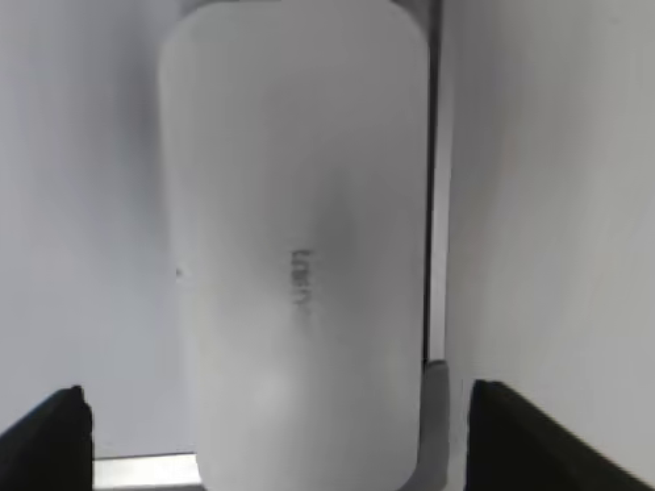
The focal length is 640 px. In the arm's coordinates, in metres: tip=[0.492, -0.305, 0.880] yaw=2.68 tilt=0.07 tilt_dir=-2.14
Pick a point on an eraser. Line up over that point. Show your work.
Eraser: pixel (295, 252)
Where the gripper would land: (273, 325)
Offset right in the picture ≈ 0.005 m
Offset up in the picture ≈ 0.018 m
Picture right, in the arm's axes = (cos(yaw), sin(yaw)) = (cos(2.68), sin(2.68)) = (-0.895, 0.445)
Picture up, in the arm's axes = (-sin(yaw), cos(yaw)) = (-0.445, -0.895)
Move = offset right · picture right + offset up · picture up = 0.005 · (-0.895, 0.445) + 0.018 · (-0.445, -0.895) = (-0.012, -0.014) m
Goal = tip + move = (0.492, -0.305) + (-0.012, -0.014) = (0.480, -0.319) m
Length of the move = √((-0.012)² + (-0.014)²) = 0.018 m
Lined up to begin with (within 0.02 m)? 0.018 < 0.02, so yes
